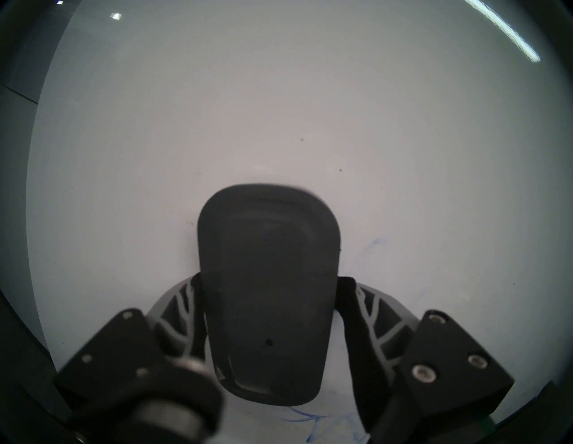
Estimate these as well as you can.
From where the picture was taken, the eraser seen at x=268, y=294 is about 9.7 centimetres away.
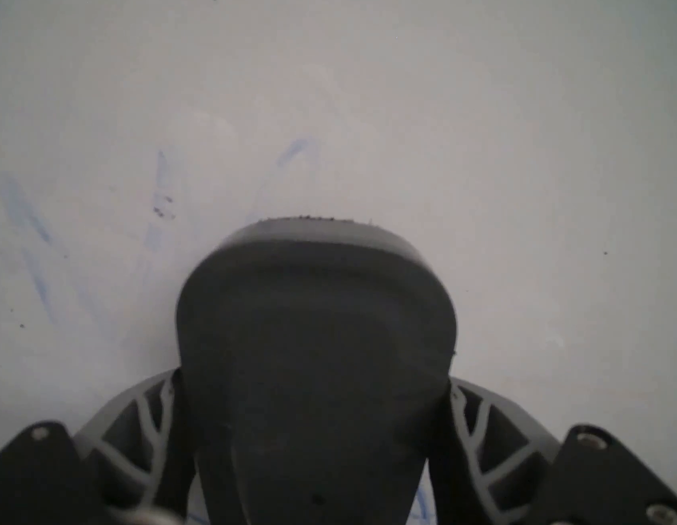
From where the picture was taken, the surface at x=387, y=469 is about 9.9 centimetres away.
